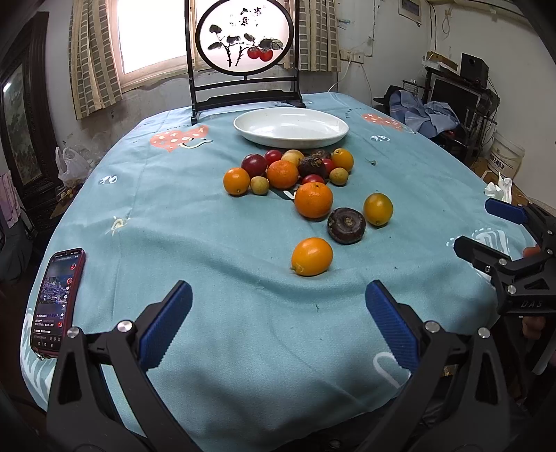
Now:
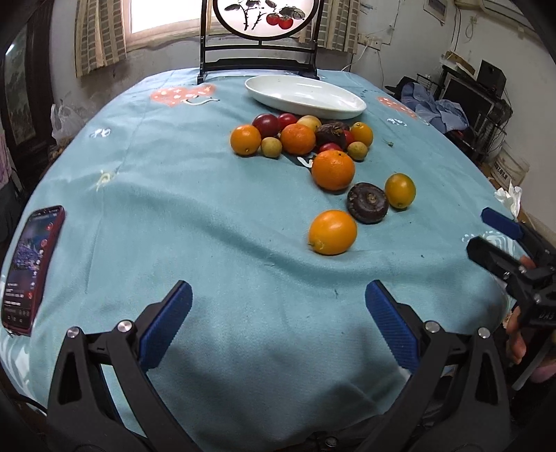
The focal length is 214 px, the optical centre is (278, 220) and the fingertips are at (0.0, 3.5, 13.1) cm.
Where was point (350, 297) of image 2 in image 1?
[329, 310]
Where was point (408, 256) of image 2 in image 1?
[382, 270]
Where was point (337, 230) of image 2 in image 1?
[313, 255]
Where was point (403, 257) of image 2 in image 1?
[376, 271]
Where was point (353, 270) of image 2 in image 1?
[329, 287]
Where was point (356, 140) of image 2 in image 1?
[337, 166]
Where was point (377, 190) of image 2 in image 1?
[353, 213]
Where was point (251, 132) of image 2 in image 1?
[240, 174]
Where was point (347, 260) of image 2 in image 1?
[324, 279]
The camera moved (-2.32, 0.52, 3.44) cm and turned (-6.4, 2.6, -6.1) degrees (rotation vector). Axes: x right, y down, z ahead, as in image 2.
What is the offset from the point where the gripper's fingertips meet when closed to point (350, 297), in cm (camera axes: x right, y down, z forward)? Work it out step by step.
Match in image 1: (329, 310)
Lens distortion: small
Corrected for the turn = (329, 310) rotated by (6.4, -2.6, 6.1) degrees = (309, 287)
Shift in x = 309 - 350 = -41 px
Pixels from centre = 309 - 278 = 31 px
Depth = (focal length · move right - pixels from centre · move ahead) / shift = (214 · (-2.32) - 31 · 3.44) / (-41) = (-496.48 - 106.64) / (-41) = -603.12 / (-41) = 14.7 cm
Right of the camera ≈ 5.4 cm
Down from the camera ≈ 5.8 cm
From the fingertips = (right, down, depth) - fingertips = (5.4, 5.8, 14.7) - (0.0, 3.5, 13.1) = (5.4, 2.3, 1.6) cm
Is that point where the fingertips would close? no
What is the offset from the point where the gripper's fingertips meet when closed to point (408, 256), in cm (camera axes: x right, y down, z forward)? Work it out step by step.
Match in image 1: (382, 270)
Lens distortion: too large to triangulate
Depth by eye ≈ 14.5 cm
Right of the camera ≈ 10.4 cm
Down from the camera ≈ 2.9 cm
From the fingertips = (right, down, depth) - fingertips = (10.4, 2.9, 14.5) - (0.0, 3.5, 13.1) = (10.4, -0.6, 1.4) cm
Is that point where the fingertips would close? no
